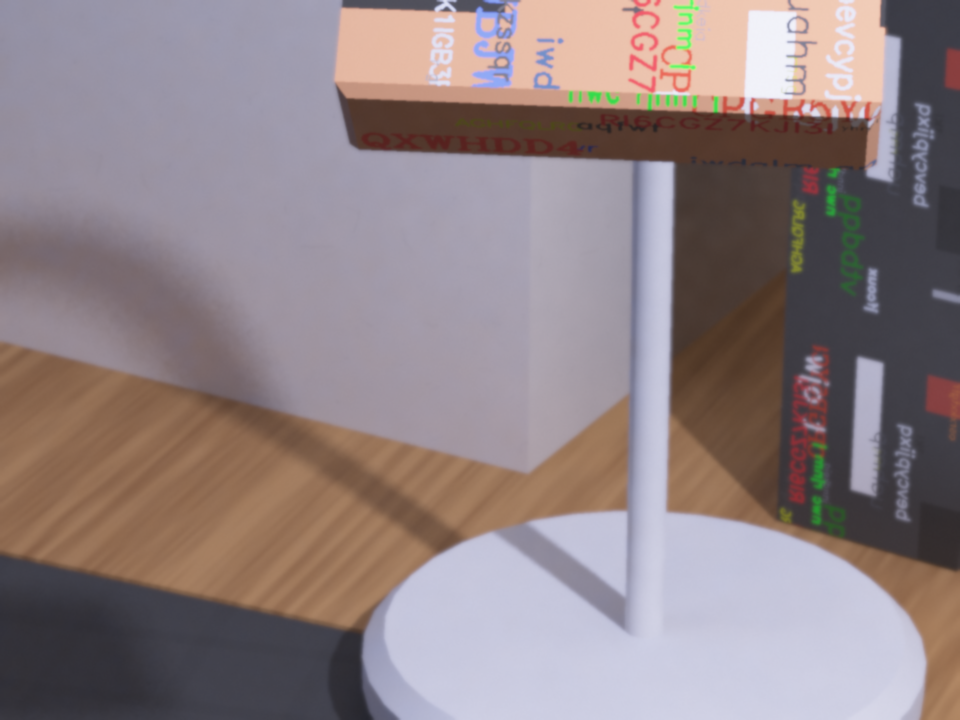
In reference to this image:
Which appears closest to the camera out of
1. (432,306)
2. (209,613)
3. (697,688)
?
(697,688)

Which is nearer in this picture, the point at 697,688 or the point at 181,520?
the point at 697,688

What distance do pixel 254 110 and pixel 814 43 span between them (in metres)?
0.38

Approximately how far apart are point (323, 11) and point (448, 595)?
16.7 cm

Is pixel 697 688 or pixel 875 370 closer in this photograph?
pixel 697 688

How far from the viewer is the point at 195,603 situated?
911mm

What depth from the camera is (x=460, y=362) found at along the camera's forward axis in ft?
3.19

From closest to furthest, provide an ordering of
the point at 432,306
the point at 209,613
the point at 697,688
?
the point at 697,688, the point at 209,613, the point at 432,306

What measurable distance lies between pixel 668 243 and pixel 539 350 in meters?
0.16

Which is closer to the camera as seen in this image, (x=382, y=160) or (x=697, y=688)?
(x=697, y=688)

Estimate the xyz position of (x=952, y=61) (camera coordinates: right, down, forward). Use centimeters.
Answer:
(11.0, -7.0, 87.4)

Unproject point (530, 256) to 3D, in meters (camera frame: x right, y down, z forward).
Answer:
(0.013, -0.026, 0.949)

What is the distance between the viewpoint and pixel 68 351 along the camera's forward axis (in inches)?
40.87

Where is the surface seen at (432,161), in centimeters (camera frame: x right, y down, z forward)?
(-1.2, -5.1, 95.3)

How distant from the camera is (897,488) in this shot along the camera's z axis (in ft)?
3.04

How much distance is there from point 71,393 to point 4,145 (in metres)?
0.07

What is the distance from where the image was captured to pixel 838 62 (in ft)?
2.01

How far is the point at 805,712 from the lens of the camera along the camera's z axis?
2.708 feet

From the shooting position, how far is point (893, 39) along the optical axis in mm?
881

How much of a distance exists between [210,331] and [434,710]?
0.694ft

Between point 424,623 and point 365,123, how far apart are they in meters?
0.26

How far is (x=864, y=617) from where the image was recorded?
34.08 inches

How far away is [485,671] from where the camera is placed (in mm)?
842
